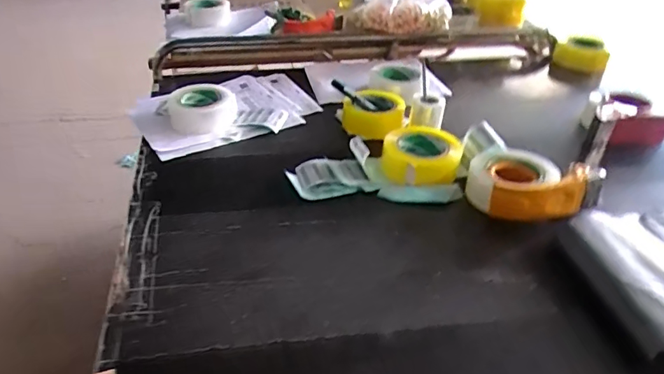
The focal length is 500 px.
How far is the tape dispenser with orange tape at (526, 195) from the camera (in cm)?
76.7
